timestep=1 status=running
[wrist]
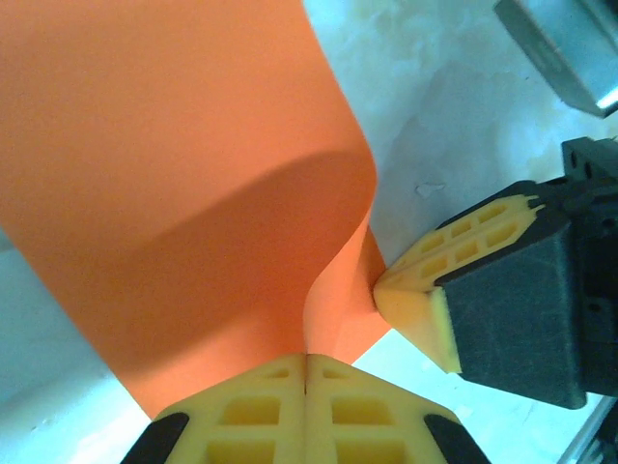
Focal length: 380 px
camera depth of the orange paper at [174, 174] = 11.0 centimeters.
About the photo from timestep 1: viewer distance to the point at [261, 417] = 7.3 centimeters.
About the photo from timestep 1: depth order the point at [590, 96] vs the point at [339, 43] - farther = The point at [339, 43].
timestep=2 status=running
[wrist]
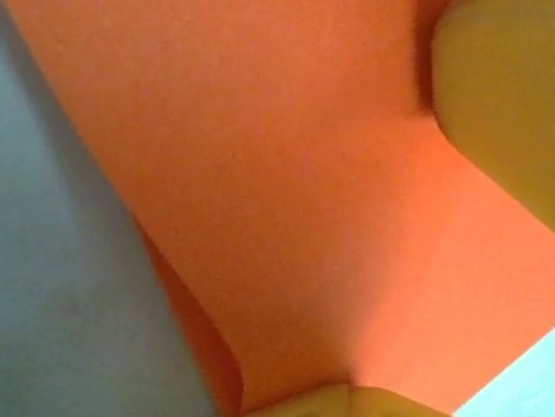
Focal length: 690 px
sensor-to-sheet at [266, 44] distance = 6.7 centimeters.
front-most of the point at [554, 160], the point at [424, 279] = The point at [554, 160].
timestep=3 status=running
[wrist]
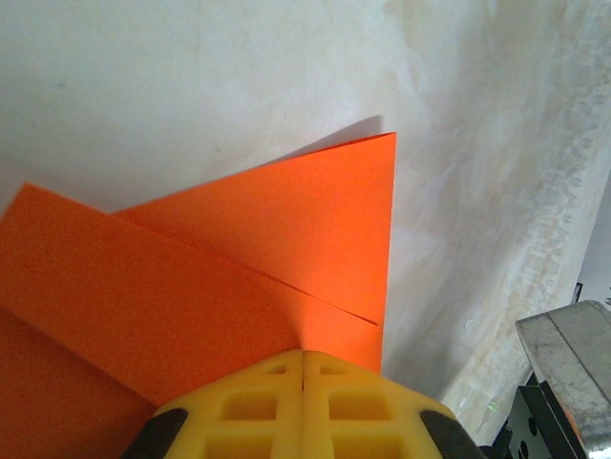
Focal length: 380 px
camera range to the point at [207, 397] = 6.8 centimeters.
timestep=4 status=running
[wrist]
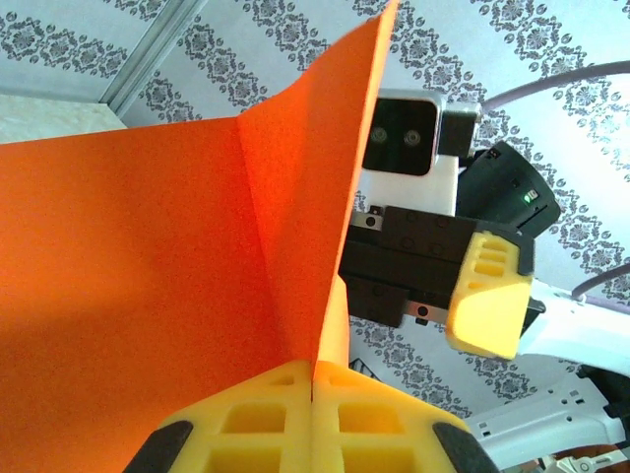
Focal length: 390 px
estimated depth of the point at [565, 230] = 65.4 centimeters.
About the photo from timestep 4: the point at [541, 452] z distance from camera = 41.2 centimeters.
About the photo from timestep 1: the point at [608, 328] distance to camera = 10.5 centimeters.
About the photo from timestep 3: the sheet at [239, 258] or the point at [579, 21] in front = The sheet at [239, 258].
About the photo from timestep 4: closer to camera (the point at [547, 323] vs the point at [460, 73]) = The point at [547, 323].
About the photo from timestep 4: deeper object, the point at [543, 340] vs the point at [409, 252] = The point at [543, 340].
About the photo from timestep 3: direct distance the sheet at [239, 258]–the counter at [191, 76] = 3.2 centimeters.
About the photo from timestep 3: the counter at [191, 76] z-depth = 5.6 centimeters.
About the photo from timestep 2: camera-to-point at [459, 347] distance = 10.3 centimeters.
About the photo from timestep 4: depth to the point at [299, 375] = 8.2 centimeters.
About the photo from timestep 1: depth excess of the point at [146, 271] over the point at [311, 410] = 4.3 centimeters.
